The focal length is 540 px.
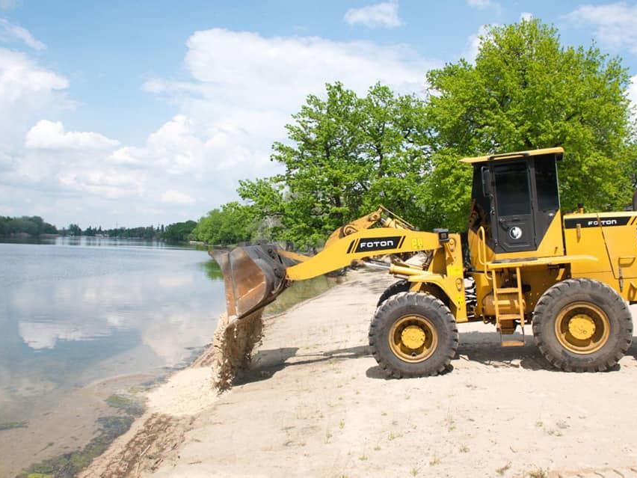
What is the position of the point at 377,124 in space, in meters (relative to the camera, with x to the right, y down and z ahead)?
(3.47, -6.75, 31.56)

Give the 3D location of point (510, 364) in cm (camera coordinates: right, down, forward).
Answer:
(317, 208, 878)

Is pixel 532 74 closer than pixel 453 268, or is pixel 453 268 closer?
pixel 453 268

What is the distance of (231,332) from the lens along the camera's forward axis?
9.80 meters

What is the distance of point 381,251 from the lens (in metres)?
9.03

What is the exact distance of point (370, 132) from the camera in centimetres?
3154

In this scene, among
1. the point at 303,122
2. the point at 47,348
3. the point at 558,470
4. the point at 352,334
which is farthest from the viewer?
the point at 303,122

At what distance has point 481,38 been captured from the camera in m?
27.2

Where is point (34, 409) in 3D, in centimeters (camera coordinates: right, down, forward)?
(-548, 329, 1049)

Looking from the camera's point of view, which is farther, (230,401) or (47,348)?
(47,348)

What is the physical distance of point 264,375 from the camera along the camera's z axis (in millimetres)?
10330

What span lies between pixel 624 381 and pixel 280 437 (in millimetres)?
4846

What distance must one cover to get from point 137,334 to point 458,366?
12477 millimetres

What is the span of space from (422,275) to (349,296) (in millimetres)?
13989

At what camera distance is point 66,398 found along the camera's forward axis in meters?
11.1

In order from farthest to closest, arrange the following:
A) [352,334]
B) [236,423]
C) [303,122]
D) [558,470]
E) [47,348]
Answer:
[303,122], [47,348], [352,334], [236,423], [558,470]

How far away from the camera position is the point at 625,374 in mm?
7771

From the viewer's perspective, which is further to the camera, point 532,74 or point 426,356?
point 532,74

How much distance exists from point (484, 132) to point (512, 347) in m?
16.1

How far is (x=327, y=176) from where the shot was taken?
29.8 meters

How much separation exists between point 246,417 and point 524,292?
4897 millimetres

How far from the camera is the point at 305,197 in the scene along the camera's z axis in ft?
99.5

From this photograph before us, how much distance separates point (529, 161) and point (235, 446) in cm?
611
